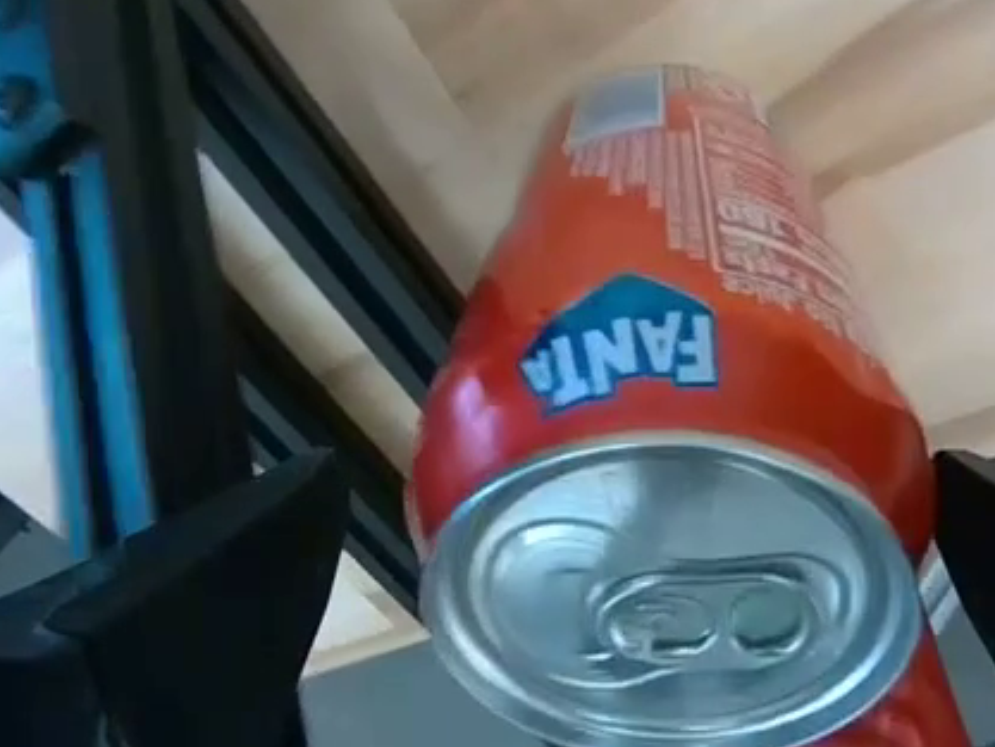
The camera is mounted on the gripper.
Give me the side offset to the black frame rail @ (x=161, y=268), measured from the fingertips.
7.7 cm to the left
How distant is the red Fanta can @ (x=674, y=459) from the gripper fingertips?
approx. 3.2 cm
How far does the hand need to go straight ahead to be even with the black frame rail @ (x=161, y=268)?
approx. 2.5 cm
